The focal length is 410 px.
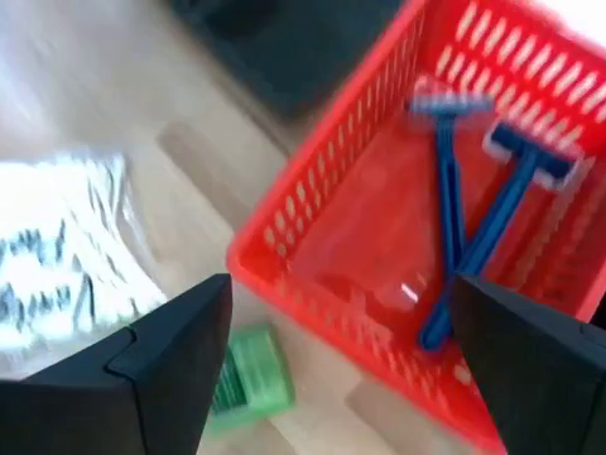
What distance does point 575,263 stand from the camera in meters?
0.16

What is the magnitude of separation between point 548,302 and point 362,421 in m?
0.09

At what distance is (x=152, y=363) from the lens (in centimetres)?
6.4

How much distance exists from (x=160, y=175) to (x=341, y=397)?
0.14m

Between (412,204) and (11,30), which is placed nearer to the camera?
(412,204)

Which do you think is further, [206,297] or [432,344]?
[432,344]

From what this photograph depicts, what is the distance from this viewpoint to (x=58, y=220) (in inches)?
7.01

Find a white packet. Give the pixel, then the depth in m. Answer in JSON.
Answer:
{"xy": [24, 267], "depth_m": 0.173}

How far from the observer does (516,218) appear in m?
0.20

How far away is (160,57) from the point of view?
0.723 ft

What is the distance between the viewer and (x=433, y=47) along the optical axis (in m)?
0.20

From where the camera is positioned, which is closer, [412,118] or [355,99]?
[355,99]

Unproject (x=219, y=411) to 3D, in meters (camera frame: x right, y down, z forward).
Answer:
(-0.032, 0.071, 0.160)

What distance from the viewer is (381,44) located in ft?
0.52

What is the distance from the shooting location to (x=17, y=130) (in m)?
0.21

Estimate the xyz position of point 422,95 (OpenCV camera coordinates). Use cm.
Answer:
(6.1, -6.7, 20.8)

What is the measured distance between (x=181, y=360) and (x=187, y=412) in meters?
0.01

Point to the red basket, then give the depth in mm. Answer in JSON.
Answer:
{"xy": [326, 190], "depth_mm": 186}

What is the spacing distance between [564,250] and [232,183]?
152 millimetres
